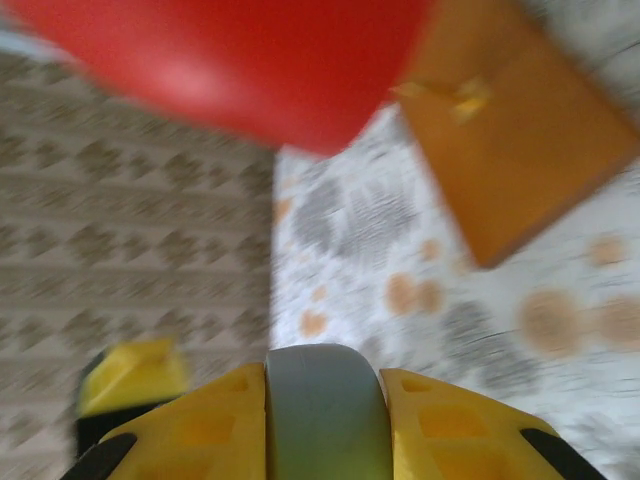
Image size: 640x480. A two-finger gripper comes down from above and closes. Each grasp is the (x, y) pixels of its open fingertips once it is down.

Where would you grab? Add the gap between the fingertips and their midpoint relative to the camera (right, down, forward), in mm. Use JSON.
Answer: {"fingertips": [[440, 114], [453, 73]], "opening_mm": 29, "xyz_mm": [89, -104, 278]}

